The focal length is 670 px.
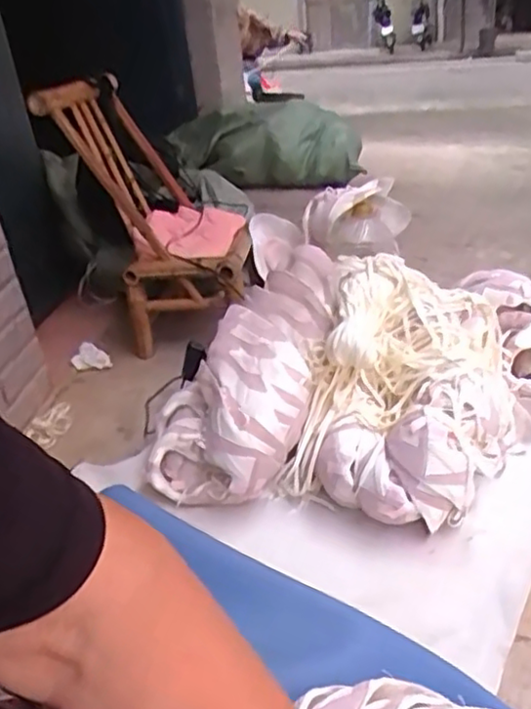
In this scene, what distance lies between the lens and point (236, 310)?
117.8 centimetres

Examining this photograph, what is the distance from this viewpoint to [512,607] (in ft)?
2.932

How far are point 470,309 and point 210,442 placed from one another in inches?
20.27

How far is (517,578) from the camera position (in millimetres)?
945

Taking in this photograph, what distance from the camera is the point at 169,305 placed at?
1646 millimetres

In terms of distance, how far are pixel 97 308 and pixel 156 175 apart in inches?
15.94

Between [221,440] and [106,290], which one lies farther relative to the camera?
[106,290]

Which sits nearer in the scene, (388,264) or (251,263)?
(388,264)

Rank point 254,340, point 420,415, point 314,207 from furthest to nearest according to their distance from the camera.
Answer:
1. point 314,207
2. point 254,340
3. point 420,415

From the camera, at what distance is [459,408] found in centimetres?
102.7

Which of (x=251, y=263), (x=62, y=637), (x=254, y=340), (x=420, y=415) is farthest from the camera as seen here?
(x=251, y=263)

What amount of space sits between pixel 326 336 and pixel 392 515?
338 millimetres

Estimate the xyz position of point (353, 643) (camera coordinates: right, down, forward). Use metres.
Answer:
(0.115, 0.379, 0.838)

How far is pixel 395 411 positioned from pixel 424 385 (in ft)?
0.220

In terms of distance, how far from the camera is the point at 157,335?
1.681 metres

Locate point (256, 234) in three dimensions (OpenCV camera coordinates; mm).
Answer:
(-20, -306, 1815)

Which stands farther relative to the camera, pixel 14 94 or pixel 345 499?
pixel 14 94

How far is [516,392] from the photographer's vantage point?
48.69 inches

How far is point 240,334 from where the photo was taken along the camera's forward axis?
115.9 centimetres

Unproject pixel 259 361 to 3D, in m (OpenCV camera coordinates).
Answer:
(-0.009, 0.014, 1.125)

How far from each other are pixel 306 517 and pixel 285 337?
1.034 ft

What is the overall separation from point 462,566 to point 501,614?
4.83 inches

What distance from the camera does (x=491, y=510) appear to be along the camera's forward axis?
1099 mm
